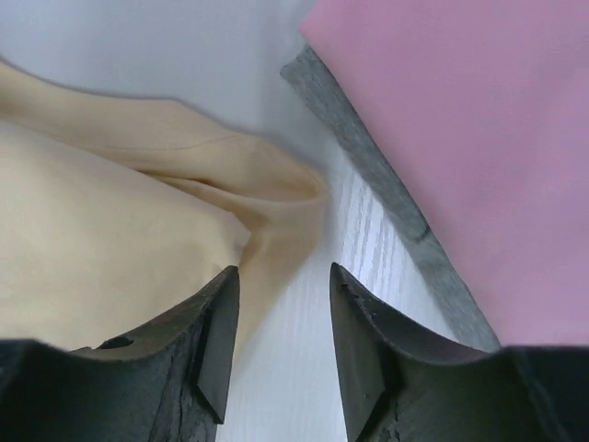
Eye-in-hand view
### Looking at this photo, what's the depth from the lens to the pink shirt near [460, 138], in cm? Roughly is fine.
~13 centimeters

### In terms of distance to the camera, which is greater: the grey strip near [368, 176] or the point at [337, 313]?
the grey strip near [368, 176]

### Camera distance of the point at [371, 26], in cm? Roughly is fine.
~13 centimeters

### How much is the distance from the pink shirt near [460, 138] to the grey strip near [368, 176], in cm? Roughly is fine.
~4 centimeters

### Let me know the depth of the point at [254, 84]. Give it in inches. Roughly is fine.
~6 inches

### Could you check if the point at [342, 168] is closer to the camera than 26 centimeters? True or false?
true

